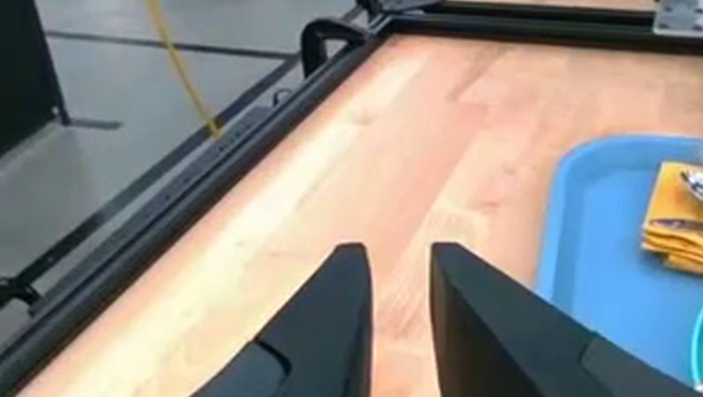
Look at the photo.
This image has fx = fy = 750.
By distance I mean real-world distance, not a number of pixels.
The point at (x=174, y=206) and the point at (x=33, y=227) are 71.5 in apart.
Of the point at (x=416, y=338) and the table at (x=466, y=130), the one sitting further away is the table at (x=466, y=130).
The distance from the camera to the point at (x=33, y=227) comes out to 85.4 in.
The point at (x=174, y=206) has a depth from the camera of 21.5 in.
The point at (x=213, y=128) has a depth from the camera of 102.5 in.
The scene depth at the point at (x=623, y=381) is 2.7 in.
